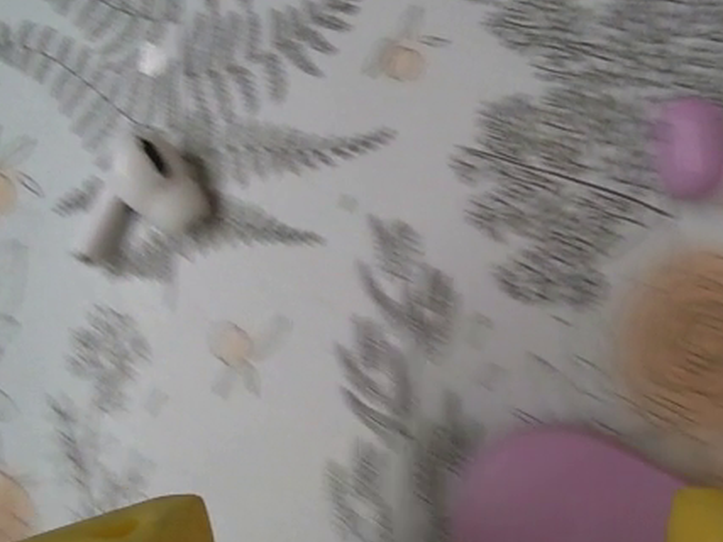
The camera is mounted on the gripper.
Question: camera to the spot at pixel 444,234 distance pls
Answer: About 14.5 centimetres from the camera.

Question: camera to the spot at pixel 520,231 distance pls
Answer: About 14.2 centimetres from the camera.

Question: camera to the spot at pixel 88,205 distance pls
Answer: About 15.8 centimetres from the camera.

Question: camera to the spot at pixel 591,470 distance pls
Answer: About 13.5 centimetres from the camera.

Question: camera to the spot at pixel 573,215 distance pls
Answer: About 14.1 centimetres from the camera.

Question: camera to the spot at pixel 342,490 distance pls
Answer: About 14.5 centimetres from the camera.

